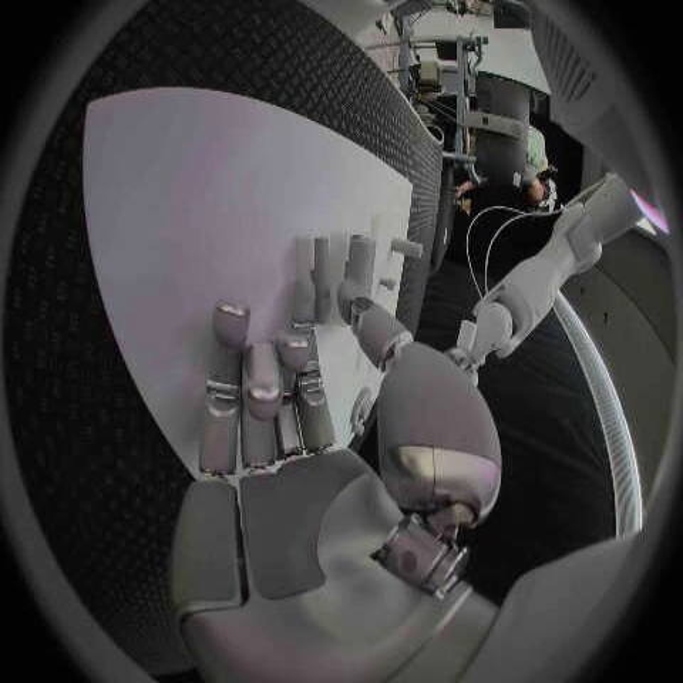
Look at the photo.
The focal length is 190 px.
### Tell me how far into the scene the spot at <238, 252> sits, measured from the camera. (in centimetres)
9.0 centimetres

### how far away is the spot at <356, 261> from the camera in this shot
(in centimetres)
14.4 centimetres

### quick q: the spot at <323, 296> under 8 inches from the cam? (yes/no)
yes

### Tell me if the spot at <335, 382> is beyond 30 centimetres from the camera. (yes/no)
no

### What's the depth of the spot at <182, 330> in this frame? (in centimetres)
7.6 centimetres

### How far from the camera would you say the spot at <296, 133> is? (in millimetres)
91 millimetres

